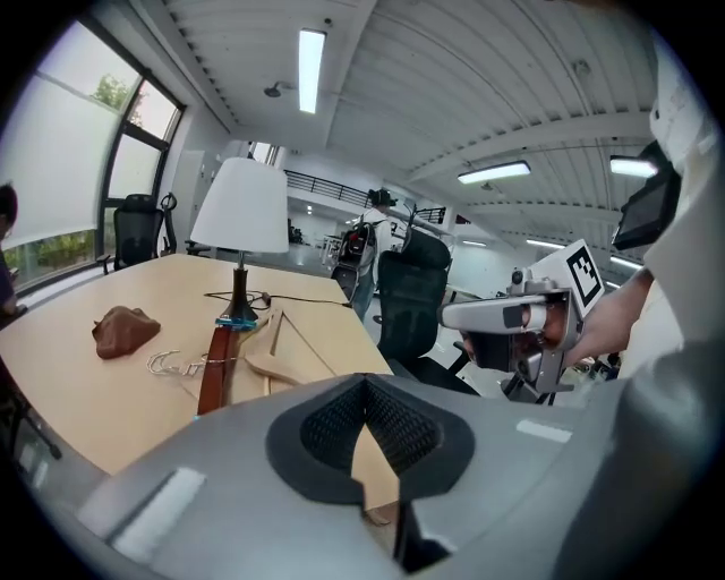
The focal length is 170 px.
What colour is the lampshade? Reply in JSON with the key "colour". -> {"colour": "white"}
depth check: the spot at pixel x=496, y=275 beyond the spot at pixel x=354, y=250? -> yes
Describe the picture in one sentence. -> A fisheye view from a gripper shows a light wooden table with a lamp, a wooden hanger and a crumpled brown item, in a large bright room with office chairs, people and another hand-held gripper on the right.
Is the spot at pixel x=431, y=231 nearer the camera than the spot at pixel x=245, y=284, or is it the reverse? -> the spot at pixel x=245, y=284
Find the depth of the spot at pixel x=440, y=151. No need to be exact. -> 2.1 m
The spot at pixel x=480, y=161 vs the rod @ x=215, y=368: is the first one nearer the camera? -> no
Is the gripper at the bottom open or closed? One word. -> Open
